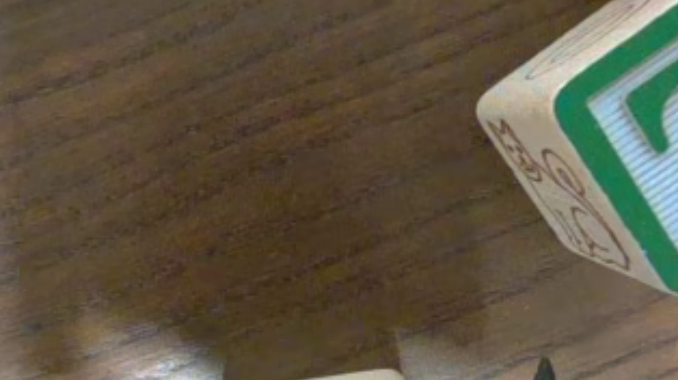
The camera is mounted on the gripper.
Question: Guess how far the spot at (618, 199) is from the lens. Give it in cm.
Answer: 7.9 centimeters

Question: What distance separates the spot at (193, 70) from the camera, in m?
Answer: 0.103 meters

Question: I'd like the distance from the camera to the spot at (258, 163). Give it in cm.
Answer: 10.5 centimeters

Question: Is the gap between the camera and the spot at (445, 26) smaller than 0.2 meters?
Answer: yep

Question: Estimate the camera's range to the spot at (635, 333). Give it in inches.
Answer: 4.4 inches

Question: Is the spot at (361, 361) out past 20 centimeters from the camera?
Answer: nope

